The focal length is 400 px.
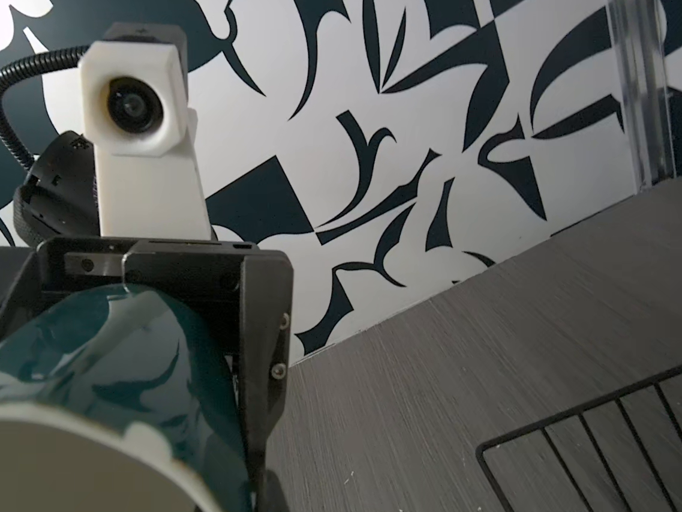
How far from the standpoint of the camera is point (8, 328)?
11.1 cm

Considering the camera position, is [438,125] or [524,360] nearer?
[524,360]

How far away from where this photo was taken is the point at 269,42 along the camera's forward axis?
0.537 metres

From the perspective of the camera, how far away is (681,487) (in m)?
0.390

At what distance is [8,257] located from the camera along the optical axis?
4.96 inches

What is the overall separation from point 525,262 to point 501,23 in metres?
0.305

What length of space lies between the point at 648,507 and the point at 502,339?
8.02 inches

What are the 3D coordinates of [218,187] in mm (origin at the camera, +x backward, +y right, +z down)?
(-597, -192, -99)

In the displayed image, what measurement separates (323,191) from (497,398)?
0.344 metres

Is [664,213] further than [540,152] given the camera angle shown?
No

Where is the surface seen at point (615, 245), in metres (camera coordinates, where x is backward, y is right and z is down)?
(-0.614, 0.334, -0.012)

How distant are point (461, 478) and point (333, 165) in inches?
16.03

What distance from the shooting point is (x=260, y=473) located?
9.5 cm

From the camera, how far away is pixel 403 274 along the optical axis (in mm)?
736

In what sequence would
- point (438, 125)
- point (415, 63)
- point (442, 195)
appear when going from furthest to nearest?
point (442, 195), point (438, 125), point (415, 63)

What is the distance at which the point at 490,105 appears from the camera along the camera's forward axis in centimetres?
64.9

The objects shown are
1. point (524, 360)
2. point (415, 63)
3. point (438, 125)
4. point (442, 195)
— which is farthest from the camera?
point (442, 195)

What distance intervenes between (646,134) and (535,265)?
23.3cm

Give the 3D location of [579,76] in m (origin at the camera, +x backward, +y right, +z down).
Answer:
(-0.661, 0.316, -0.233)

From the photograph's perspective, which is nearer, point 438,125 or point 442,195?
point 438,125

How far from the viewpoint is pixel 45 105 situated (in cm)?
48.5

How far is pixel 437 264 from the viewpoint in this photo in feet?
2.434

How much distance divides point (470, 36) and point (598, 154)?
0.271 m
